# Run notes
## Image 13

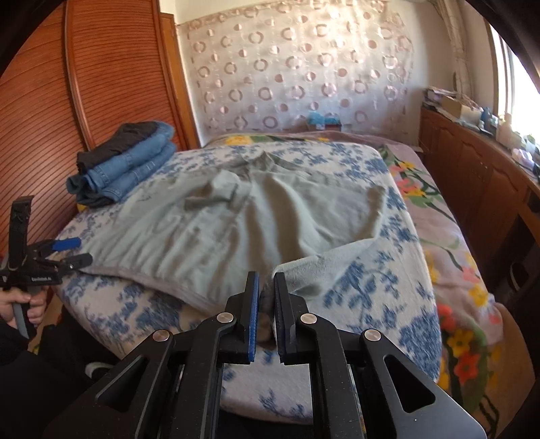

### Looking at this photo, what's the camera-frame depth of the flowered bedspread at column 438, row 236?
489 mm

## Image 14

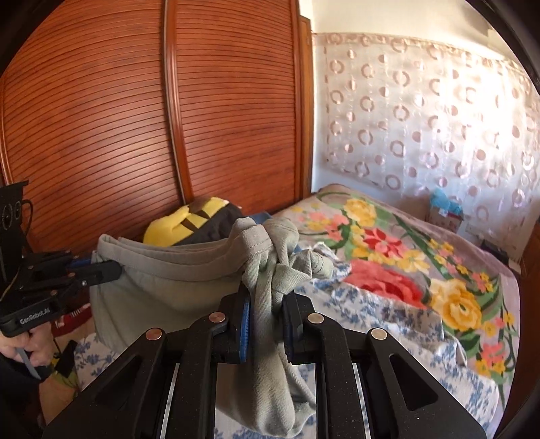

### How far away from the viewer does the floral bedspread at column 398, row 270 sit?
711 mm

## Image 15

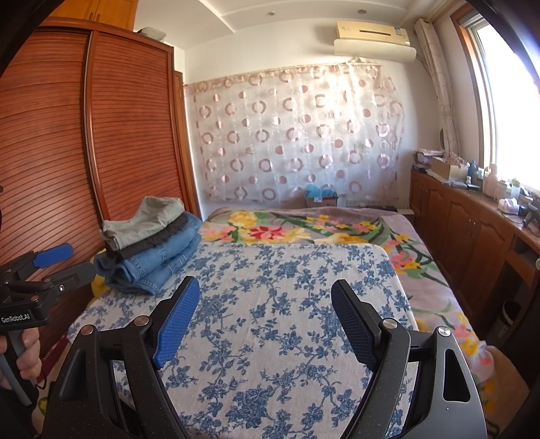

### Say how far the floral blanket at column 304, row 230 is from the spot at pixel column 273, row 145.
1175 mm

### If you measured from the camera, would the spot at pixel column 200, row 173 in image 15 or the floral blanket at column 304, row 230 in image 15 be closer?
the floral blanket at column 304, row 230 in image 15

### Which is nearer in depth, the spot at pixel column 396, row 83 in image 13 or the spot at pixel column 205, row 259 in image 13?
the spot at pixel column 205, row 259 in image 13

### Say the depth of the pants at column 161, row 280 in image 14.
150 mm

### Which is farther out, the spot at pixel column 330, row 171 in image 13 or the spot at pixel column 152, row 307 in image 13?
the spot at pixel column 330, row 171 in image 13

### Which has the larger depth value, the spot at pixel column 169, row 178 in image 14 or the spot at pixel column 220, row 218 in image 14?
the spot at pixel column 169, row 178 in image 14

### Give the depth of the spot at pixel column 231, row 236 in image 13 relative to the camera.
225 mm

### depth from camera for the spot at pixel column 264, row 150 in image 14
977 mm

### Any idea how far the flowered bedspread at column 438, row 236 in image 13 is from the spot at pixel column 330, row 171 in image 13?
494 mm

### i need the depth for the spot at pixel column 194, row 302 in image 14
133 mm

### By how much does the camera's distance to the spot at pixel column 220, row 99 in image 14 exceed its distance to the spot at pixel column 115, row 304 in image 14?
559 mm

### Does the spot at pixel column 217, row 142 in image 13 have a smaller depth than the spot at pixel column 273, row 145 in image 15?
yes

